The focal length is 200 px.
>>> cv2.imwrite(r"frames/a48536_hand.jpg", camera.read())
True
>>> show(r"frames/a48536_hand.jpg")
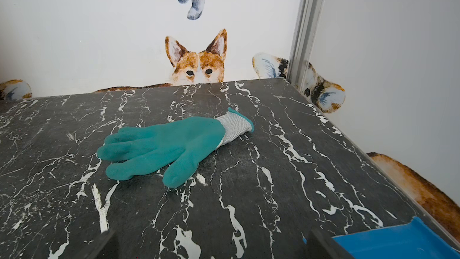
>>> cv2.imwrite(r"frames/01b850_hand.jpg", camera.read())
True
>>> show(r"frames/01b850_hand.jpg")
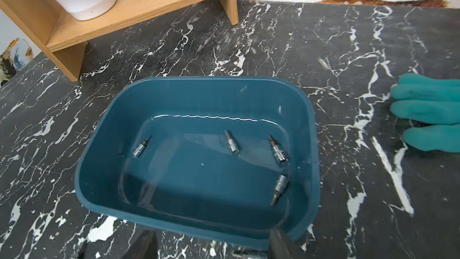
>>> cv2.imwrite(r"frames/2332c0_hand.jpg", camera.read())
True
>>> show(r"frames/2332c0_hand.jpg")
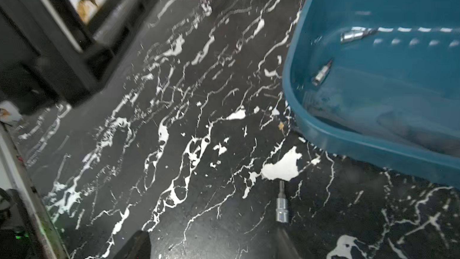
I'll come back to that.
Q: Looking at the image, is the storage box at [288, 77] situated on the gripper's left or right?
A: Right.
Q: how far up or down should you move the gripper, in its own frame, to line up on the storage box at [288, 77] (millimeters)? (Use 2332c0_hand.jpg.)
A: Up: 50 mm.
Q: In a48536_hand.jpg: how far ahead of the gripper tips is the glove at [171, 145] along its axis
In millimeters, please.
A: 180 mm.
